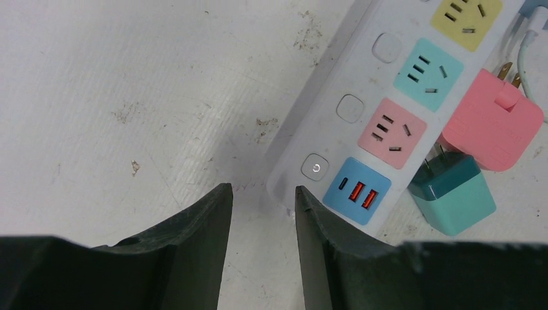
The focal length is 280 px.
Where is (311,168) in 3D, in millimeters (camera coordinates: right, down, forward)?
(24, 6, 173)

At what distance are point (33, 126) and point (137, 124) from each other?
0.071 meters

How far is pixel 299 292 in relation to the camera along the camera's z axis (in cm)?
21.5

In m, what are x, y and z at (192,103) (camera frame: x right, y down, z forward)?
(-0.056, -0.038, 0.193)

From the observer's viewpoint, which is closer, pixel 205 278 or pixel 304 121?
pixel 205 278

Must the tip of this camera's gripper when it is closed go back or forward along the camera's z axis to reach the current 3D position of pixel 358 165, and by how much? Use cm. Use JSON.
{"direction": "forward", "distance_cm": 2.4}

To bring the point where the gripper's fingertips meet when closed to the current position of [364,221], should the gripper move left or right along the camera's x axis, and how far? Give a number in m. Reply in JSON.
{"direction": "right", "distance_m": 0.064}

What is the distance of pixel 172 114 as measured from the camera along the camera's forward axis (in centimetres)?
19.4

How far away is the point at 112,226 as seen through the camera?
7.91 inches

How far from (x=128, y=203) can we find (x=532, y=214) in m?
0.308

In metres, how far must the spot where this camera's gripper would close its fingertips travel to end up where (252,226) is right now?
0.067

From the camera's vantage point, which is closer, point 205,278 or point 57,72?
point 205,278

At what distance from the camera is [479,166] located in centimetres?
20.0

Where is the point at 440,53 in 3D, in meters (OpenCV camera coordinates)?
(0.102, -0.064, 0.168)

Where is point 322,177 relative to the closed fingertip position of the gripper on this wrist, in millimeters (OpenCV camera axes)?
(36, -5, 24)

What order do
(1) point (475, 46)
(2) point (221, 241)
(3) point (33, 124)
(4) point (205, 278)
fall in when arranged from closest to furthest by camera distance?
(4) point (205, 278), (2) point (221, 241), (1) point (475, 46), (3) point (33, 124)

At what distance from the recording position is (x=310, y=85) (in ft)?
0.644

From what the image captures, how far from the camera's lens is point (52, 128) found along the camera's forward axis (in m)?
0.190

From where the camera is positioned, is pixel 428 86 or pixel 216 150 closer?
pixel 428 86

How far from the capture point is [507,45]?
200mm

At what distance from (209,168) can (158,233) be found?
119 mm

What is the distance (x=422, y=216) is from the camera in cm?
21.2

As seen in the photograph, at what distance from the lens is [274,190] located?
0.174m

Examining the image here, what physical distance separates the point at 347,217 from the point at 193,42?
0.505ft

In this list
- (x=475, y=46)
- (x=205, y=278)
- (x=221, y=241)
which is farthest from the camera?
(x=475, y=46)

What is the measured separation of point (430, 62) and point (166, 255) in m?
0.179

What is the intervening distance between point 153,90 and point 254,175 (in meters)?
0.091
